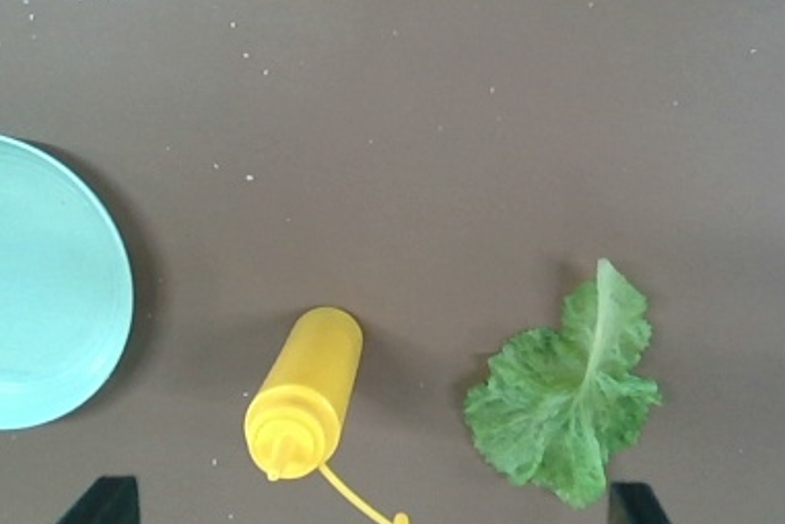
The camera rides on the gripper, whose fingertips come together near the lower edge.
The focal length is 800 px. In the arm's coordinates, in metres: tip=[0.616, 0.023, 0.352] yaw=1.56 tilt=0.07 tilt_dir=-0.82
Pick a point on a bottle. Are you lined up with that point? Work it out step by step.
Bottle: pixel (303, 393)
Going straight down, the gripper lands at: (437, 215)
Offset right in the image ≈ -0.062 m
Offset up in the image ≈ -0.065 m
Image right, in the arm's axes = (cos(yaw), sin(yaw)) = (cos(1.56), sin(1.56)) = (0.011, 1.000)
Image up, in the arm's axes = (-sin(yaw), cos(yaw)) = (-1.000, 0.011)
Move = offset right * image right + offset up * image up = -0.062 * (0.011, 1.000) + (-0.065) * (-1.000, 0.011) = (0.064, -0.063) m
Target = tip + move = (0.616, 0.023) + (0.064, -0.063) = (0.680, -0.040) m
Length of the move = sqrt(0.064^2 + (-0.063)^2) = 0.090 m
Lined up (within 0.02 m)? 0.090 >= 0.02, so no
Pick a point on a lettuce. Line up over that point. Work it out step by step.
Lettuce: pixel (567, 397)
Going straight down, the gripper lands at: (437, 215)
Offset right in the image ≈ 0.081 m
Offset up in the image ≈ -0.115 m
Image right, in the arm's axes = (cos(yaw), sin(yaw)) = (cos(1.56), sin(1.56)) = (0.011, 1.000)
Image up, in the arm's axes = (-sin(yaw), cos(yaw)) = (-1.000, 0.011)
Move = offset right * image right + offset up * image up = 0.081 * (0.011, 1.000) + (-0.115) * (-1.000, 0.011) = (0.116, 0.080) m
Target = tip + move = (0.616, 0.023) + (0.116, 0.080) = (0.732, 0.103) m
Length of the move = sqrt(0.116^2 + 0.080^2) = 0.141 m
Lined up already (within 0.02 m)? 0.141 >= 0.02, so no
